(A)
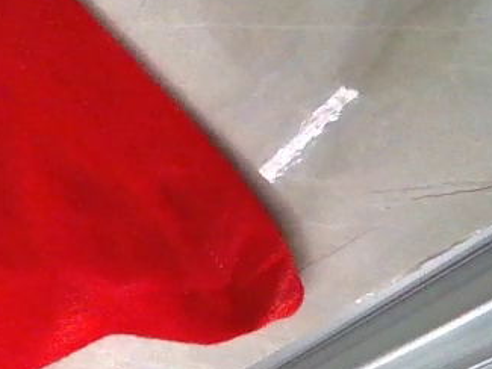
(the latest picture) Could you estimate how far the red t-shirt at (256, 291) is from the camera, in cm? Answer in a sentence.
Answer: Its depth is about 15.0 centimeters.
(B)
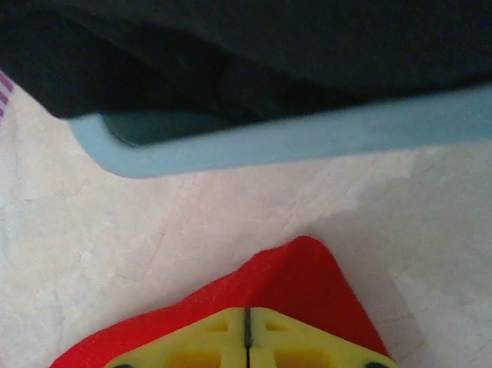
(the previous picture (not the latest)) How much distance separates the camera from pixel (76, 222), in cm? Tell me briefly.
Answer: Somewhere near 14.3 centimeters.
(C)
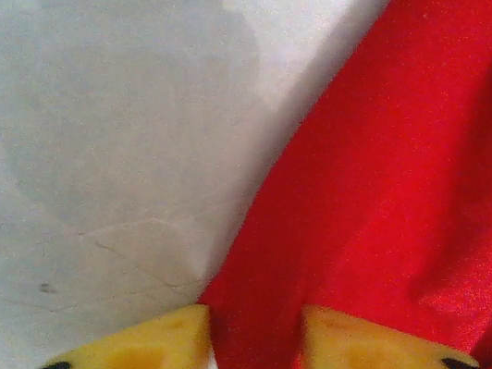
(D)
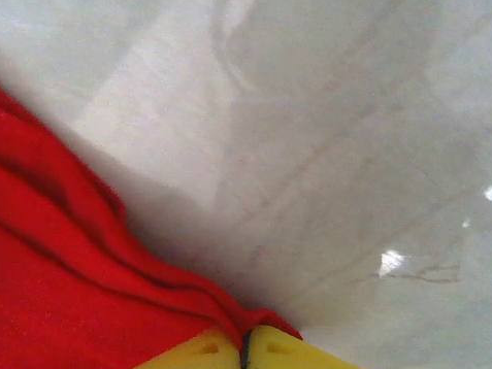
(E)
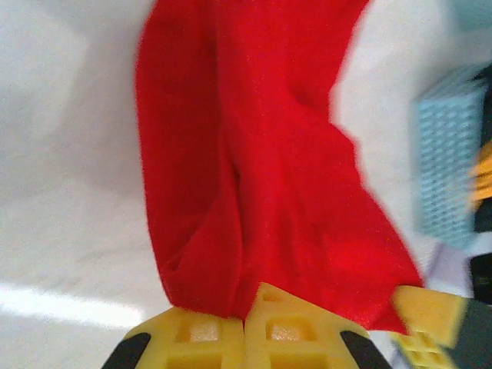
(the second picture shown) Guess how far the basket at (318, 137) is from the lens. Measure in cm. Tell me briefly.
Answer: About 5.8 centimeters from the camera.
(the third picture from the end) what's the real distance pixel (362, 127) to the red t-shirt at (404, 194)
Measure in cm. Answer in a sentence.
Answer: They're about 2.3 centimeters apart.
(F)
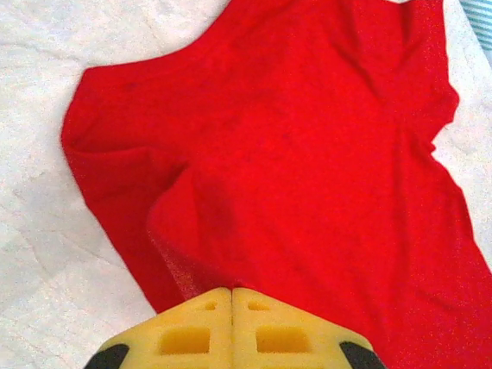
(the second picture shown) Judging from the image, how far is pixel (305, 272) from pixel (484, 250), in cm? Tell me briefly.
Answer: About 5.7 centimeters.
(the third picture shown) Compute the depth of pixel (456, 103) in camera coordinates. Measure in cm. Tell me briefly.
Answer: Roughly 7.3 centimeters.
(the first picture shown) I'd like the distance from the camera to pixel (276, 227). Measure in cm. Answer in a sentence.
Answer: It's roughly 13.8 centimeters from the lens.
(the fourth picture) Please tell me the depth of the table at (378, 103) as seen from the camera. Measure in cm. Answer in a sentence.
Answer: It's roughly 7.2 centimeters from the lens.
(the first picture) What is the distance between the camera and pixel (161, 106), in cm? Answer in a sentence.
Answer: That's 12.2 centimeters.
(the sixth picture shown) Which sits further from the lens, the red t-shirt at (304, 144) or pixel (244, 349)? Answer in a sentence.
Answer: The red t-shirt at (304, 144) is the more distant one.
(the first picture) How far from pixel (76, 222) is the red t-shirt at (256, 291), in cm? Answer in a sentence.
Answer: It comes to 4.8 centimeters.
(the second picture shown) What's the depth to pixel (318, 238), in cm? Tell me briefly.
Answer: 14.2 centimeters or so.
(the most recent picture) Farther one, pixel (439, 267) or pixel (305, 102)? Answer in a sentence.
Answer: I think pixel (439, 267).
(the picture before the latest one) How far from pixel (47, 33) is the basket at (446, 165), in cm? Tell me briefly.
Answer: Straight line: 53.7 centimeters.
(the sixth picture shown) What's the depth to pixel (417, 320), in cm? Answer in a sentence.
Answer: It's about 40.3 centimeters away.
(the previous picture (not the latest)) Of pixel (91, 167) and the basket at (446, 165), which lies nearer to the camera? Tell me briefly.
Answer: Should be pixel (91, 167).
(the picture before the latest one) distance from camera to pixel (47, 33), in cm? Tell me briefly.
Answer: 17.9 centimeters or so.
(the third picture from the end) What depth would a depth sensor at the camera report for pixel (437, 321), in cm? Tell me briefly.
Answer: Depth: 8.7 centimeters.
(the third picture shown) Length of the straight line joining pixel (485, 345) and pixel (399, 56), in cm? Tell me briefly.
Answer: Around 12.4 centimeters, point to point.
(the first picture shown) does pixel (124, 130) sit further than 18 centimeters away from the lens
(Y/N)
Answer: N
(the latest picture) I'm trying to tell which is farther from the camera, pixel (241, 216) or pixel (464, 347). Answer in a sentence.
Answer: Pixel (464, 347) lies farther out.
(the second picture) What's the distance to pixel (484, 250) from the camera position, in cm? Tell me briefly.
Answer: Looks like 11.3 centimeters.
